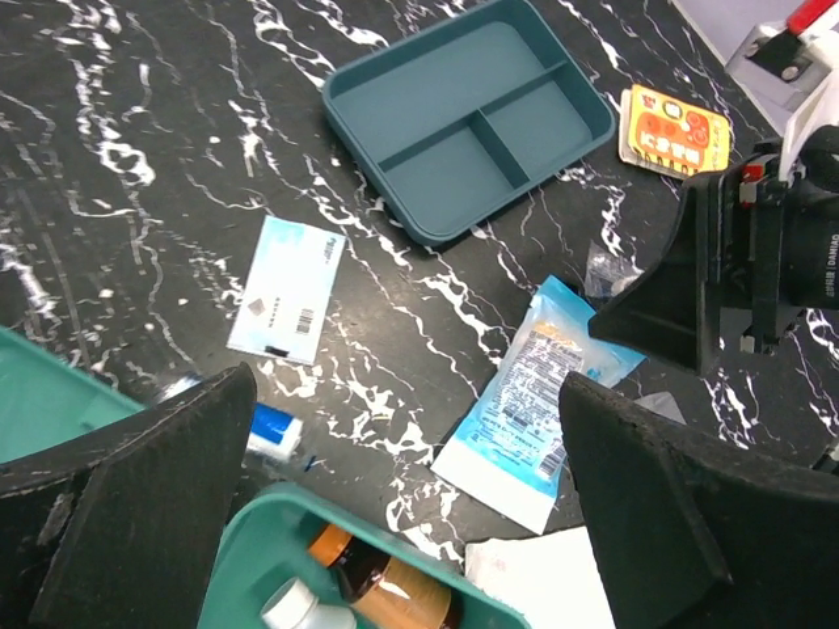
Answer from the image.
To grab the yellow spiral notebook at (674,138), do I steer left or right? right
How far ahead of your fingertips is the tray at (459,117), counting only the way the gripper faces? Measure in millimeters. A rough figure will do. 303
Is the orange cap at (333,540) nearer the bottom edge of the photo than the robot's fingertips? yes
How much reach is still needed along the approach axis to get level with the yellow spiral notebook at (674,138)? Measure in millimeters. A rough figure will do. 351
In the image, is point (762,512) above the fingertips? no
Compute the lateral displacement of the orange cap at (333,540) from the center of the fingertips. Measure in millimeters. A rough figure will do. left 44
